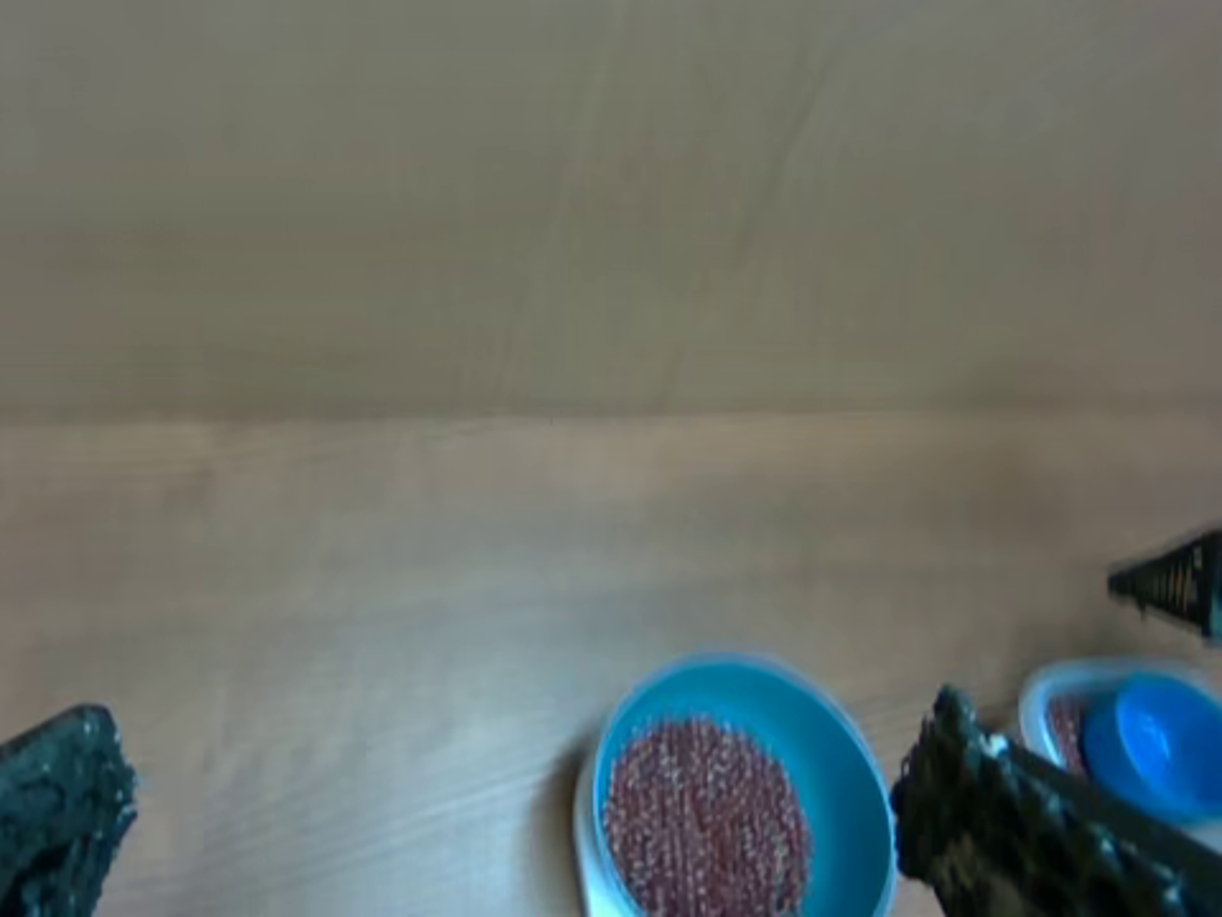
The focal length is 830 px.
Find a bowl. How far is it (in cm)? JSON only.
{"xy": [737, 689], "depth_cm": 50.6}
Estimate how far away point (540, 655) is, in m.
0.575
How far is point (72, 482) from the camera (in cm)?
58.2
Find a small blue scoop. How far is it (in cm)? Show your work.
Location: (1167, 739)
Edges: (1199, 822), (1204, 695)
Span in pixels = √((1204 - 1199)² + (822 - 695)²) = 127 px
Physical span ≈ 8.5 cm
Depth = focal length · physical span / span in pixels = 830 · 8.5 / 127 = 55.6 cm
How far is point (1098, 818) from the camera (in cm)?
6.9
